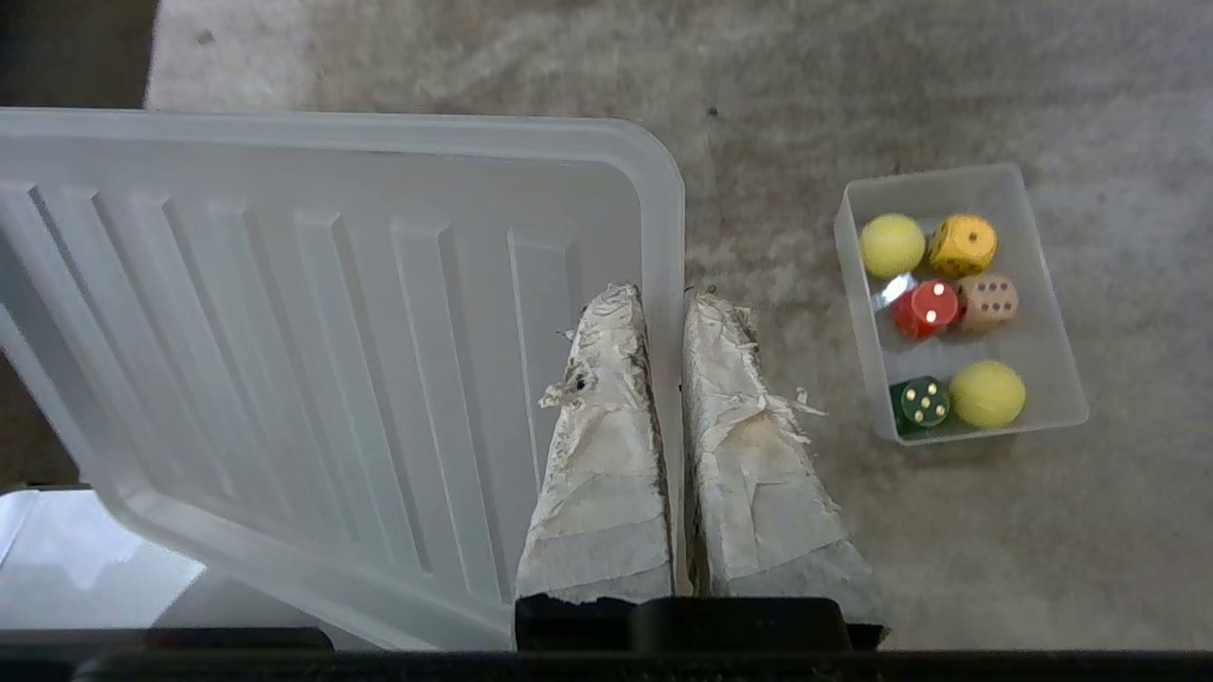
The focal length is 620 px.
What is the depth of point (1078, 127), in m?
0.707
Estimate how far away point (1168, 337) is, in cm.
65.2
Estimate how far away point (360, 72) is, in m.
0.786
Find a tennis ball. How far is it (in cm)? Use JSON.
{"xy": [893, 246], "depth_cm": 62.4}
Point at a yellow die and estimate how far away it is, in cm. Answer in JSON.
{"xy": [962, 246], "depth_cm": 62.5}
